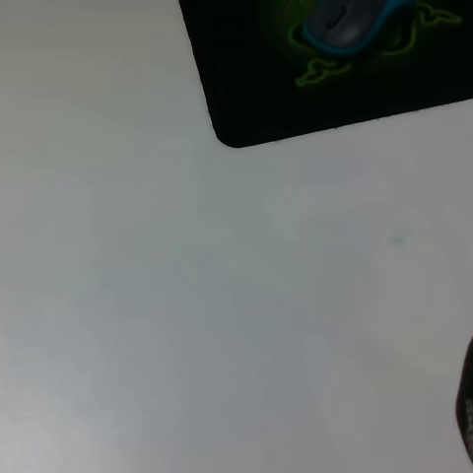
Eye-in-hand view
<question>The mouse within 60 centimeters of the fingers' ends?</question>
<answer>yep</answer>
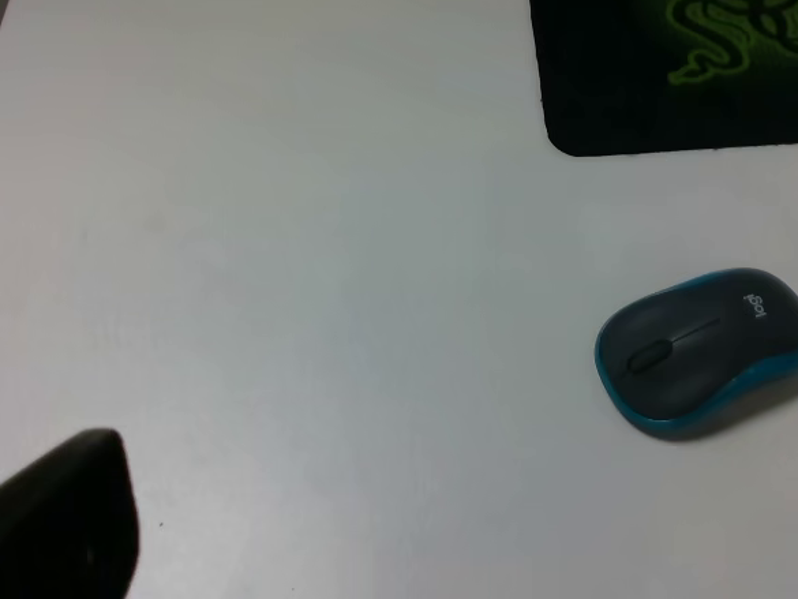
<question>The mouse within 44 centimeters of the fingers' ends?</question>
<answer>yep</answer>
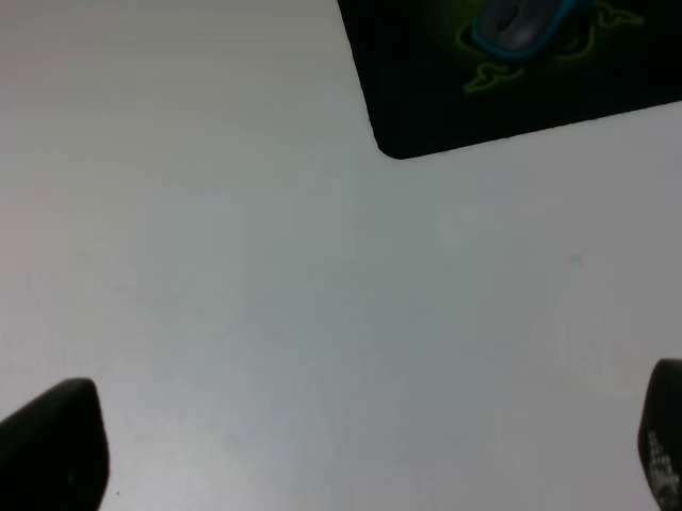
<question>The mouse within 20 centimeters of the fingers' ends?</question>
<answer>nope</answer>
